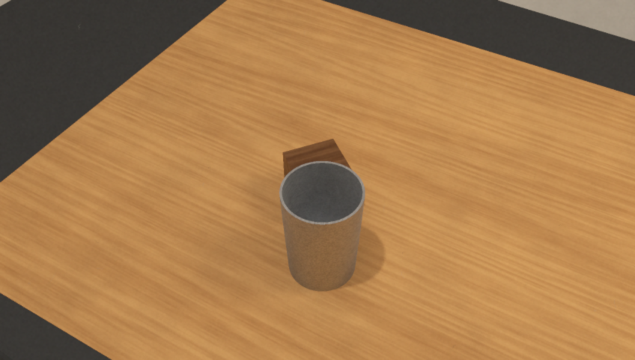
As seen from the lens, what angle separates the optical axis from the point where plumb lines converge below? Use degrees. roughly 43°
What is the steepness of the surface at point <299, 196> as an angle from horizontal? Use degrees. roughly 88°
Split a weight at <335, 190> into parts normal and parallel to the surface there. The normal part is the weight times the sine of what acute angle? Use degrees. roughly 2°
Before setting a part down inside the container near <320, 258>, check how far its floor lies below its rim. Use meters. roughly 0.061m
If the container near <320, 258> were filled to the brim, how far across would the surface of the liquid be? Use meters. roughly 0.046m
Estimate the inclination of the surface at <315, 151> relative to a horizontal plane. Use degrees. roughly 0°
